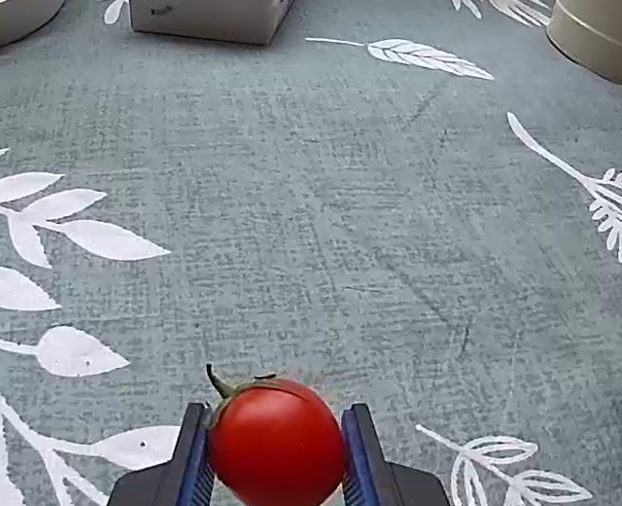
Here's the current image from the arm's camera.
**Question:** Guess how far the spot at pixel (x=324, y=491) is from the lens.
**Answer:** 10.6 cm

**Question:** What's the depth to the spot at pixel (x=469, y=394)?
**Answer:** 17.7 cm

**Question:** The spot at pixel (x=232, y=307) and the spot at pixel (x=521, y=261): distance?
**Answer:** 11.2 cm

